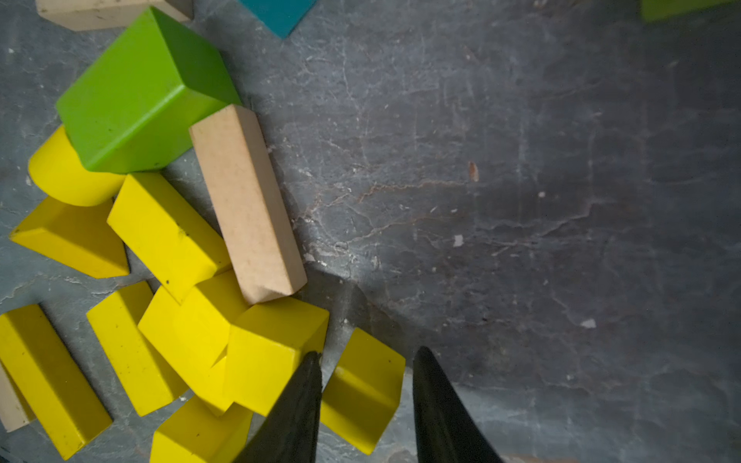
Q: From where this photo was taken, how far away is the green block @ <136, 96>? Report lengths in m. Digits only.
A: 0.09
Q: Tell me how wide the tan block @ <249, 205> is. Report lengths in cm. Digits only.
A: 3
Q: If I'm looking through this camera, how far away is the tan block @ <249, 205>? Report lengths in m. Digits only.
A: 0.11
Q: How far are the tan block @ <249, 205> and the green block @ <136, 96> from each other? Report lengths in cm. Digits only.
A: 5
